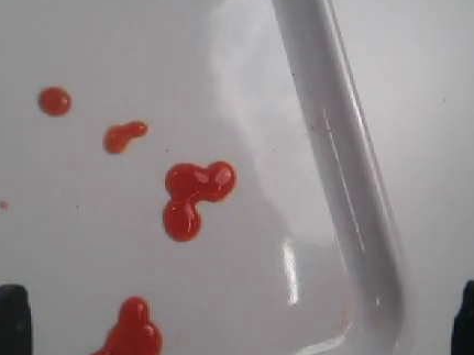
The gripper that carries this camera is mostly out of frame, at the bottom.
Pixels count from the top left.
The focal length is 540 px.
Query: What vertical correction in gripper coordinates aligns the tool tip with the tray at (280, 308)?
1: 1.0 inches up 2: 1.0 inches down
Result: 2
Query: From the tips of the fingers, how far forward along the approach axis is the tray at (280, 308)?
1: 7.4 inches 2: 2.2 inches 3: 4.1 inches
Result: 2
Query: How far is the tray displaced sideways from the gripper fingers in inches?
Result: 0.5 inches right.
